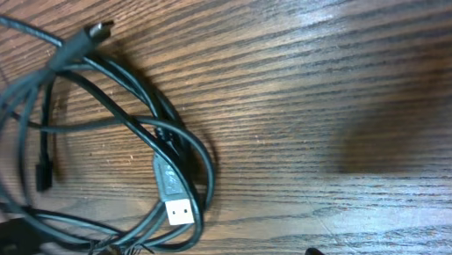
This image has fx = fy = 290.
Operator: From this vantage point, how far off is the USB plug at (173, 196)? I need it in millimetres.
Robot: ~144 millimetres
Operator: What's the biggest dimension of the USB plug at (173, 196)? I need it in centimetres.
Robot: ~3.8 centimetres
